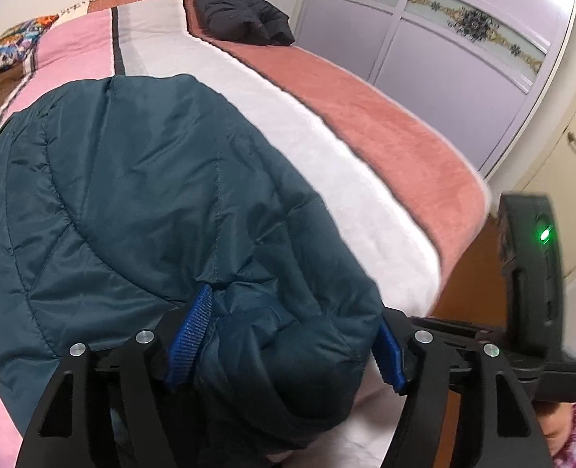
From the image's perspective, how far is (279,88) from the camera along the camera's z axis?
447mm

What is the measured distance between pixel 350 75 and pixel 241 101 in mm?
422

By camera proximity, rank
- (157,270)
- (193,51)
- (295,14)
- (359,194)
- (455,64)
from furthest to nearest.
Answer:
(295,14), (455,64), (193,51), (359,194), (157,270)

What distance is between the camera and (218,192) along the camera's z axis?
0.142 metres

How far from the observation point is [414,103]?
0.955 m

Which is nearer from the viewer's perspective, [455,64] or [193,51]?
[193,51]

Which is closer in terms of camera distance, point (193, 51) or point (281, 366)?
point (281, 366)

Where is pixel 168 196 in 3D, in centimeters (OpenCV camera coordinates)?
(-7.2, -2.2, 13.8)

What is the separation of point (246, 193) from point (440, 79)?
1.140 metres

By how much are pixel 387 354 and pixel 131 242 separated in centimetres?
14.3

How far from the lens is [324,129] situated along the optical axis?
1.252 feet

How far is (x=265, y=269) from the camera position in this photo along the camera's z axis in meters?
0.126

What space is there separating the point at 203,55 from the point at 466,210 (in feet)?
2.316

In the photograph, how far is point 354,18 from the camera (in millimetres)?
926

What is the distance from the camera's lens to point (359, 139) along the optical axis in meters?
0.374

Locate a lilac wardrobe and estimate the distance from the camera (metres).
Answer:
(429, 46), 0.734 metres

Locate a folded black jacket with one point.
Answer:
[242,10]

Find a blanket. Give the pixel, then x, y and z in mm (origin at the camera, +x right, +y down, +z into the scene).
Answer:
[327,152], at (58, -117, 348)

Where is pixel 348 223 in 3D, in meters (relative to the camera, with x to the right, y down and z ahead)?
(0.068, -0.012, 0.278)

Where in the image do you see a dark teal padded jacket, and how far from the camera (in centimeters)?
(132, 210), 13.4 centimeters

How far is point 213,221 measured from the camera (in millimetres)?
135
